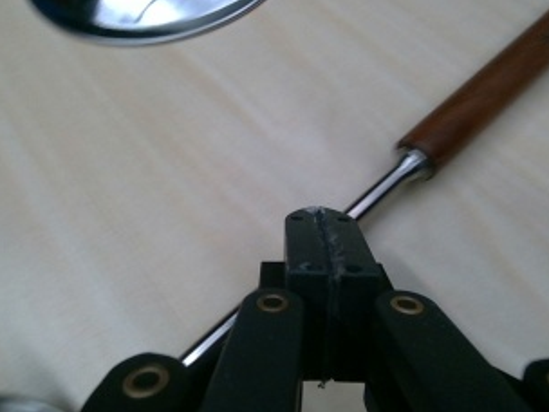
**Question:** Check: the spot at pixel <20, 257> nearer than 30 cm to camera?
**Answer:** yes

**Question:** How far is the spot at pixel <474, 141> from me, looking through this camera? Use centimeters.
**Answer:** 14.5 cm or so.

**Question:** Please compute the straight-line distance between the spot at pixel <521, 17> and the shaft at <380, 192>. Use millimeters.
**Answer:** Best guess: 106 mm.

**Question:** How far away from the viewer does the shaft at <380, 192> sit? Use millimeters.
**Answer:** Close to 137 mm.

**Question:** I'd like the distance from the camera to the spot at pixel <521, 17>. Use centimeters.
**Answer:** About 16.6 cm from the camera.

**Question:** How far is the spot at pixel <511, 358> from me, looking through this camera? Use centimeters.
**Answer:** 11.6 cm or so.

